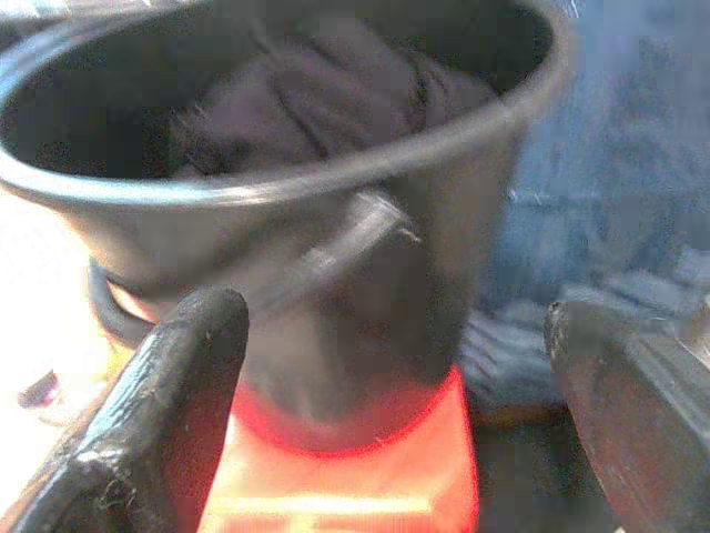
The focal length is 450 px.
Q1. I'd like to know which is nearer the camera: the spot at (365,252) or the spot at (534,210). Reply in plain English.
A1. The spot at (365,252) sits closer.

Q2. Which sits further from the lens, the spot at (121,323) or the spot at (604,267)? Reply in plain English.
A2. The spot at (604,267) is farther.

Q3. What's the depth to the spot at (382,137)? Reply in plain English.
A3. That's 278 mm.

